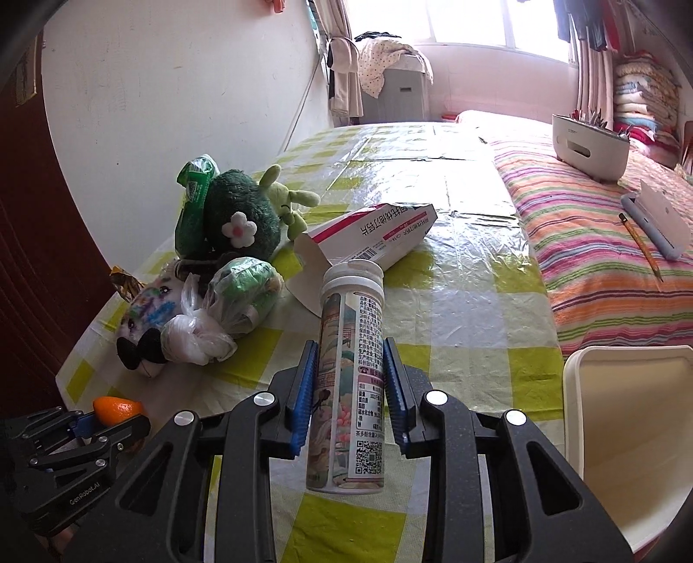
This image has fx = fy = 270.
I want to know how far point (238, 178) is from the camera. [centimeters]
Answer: 24.2 centimeters.
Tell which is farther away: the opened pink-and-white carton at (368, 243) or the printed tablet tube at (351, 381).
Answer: The opened pink-and-white carton.
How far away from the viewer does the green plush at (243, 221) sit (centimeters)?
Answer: 22.4 centimeters.
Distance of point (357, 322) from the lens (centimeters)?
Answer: 11.0 centimeters.
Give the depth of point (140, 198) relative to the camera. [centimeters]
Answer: 48.7 centimeters.
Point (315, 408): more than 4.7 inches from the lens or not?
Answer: Nope.
